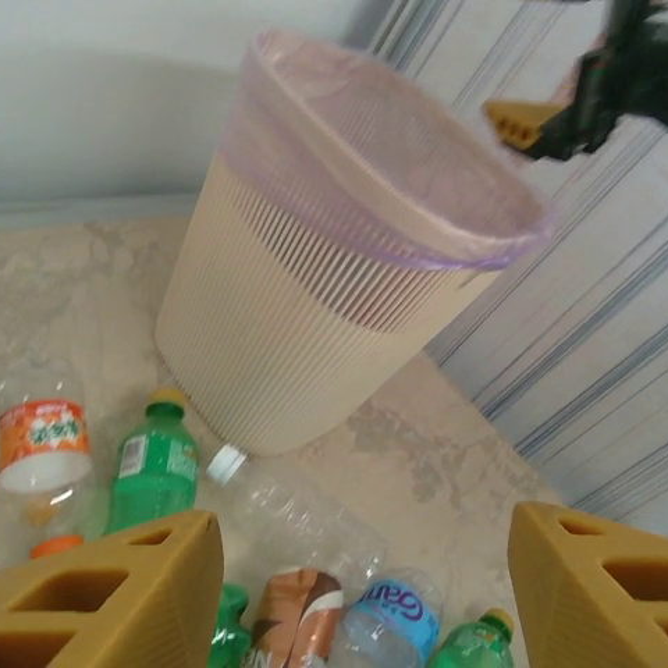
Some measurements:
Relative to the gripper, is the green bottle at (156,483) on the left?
yes
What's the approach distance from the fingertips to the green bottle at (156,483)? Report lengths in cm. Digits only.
22.7
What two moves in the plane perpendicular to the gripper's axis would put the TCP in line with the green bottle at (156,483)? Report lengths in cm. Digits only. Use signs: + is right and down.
-14.5, 19.5
